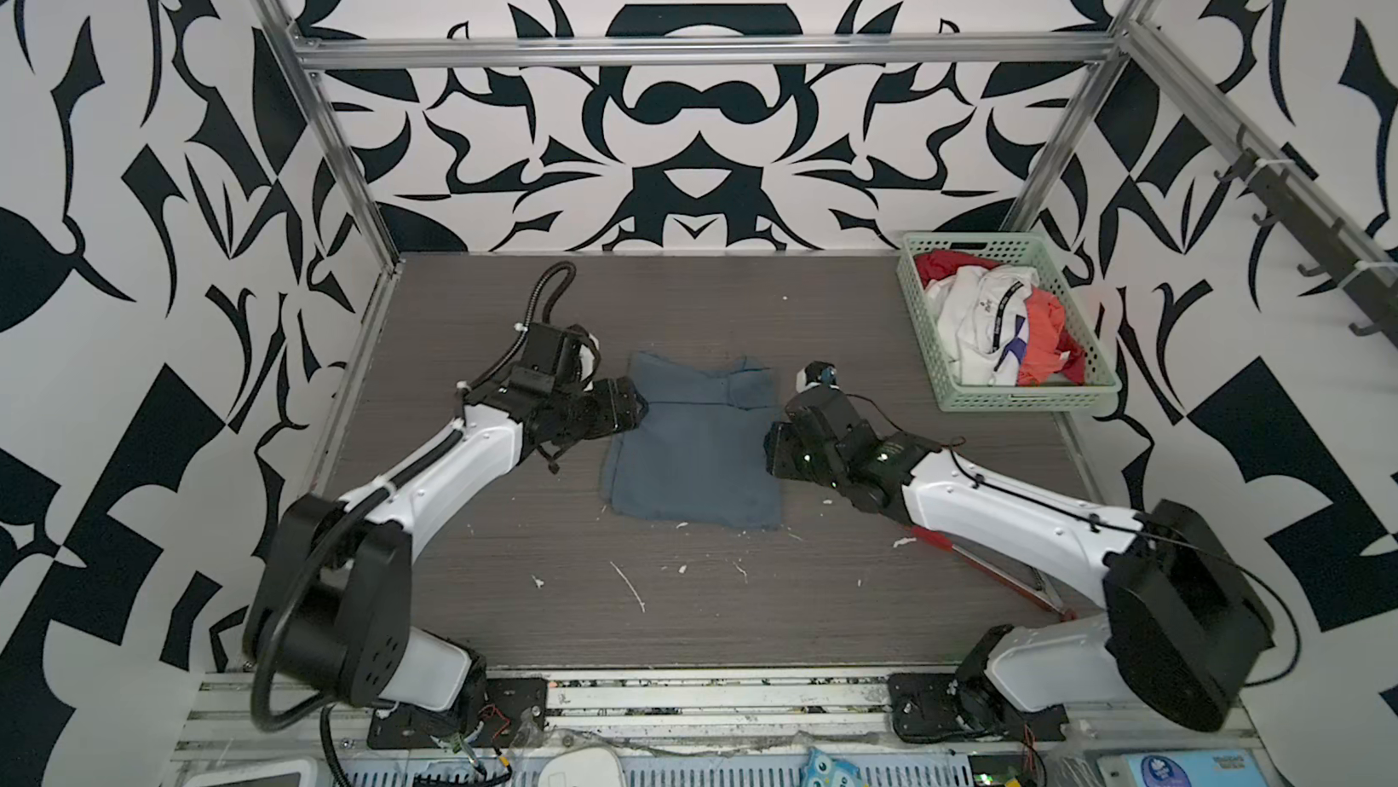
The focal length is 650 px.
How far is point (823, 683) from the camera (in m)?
0.786
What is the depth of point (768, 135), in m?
1.087
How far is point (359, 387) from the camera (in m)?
1.080
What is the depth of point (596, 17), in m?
0.938
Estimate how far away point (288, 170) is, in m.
0.953
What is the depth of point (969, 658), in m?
0.696
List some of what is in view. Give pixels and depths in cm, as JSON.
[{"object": "horizontal aluminium frame bar", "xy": [313, 52], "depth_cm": 94.6}, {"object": "red t shirt in basket", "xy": [1052, 354], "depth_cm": 99.9}]
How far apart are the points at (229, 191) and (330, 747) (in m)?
0.677
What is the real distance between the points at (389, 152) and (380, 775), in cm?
90.4
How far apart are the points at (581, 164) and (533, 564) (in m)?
0.659
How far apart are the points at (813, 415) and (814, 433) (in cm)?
2.0
